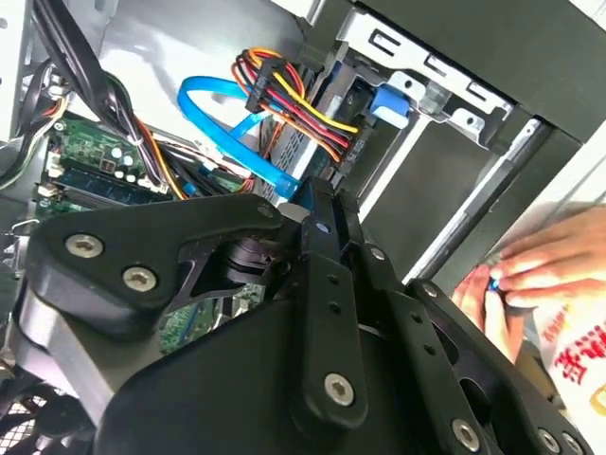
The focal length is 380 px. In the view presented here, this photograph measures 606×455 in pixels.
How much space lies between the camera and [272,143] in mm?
249

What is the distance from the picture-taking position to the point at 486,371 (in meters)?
0.10

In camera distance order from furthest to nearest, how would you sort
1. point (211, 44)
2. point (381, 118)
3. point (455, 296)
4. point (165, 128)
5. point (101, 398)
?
1. point (455, 296)
2. point (165, 128)
3. point (211, 44)
4. point (381, 118)
5. point (101, 398)

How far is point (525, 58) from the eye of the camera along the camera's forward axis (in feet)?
0.47

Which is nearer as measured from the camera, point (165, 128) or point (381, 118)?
point (381, 118)

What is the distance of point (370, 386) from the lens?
0.246 feet

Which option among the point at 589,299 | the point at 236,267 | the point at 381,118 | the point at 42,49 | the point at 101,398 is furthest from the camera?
the point at 589,299

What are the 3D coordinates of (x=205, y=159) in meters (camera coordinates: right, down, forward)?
(-0.067, -0.046, 0.264)

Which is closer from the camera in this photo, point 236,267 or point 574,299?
point 236,267

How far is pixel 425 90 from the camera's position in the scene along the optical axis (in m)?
0.16

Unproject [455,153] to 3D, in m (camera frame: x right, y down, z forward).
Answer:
(0.091, -0.043, 0.220)

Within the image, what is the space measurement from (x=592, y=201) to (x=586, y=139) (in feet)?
1.05

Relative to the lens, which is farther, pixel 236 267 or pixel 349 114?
pixel 349 114

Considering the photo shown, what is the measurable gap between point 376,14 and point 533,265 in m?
0.35

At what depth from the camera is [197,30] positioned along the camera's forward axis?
273 mm

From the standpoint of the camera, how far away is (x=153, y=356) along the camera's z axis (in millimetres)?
67

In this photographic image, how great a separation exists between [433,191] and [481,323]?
0.861 ft

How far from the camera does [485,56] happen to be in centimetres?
14.1

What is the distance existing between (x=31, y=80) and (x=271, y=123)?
0.14 m

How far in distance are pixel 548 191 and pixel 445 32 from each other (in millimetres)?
340

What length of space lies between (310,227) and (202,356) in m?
0.06

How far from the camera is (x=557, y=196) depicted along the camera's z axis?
0.40 meters

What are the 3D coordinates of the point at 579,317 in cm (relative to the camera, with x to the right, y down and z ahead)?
(44.9, 14.7, 59.7)
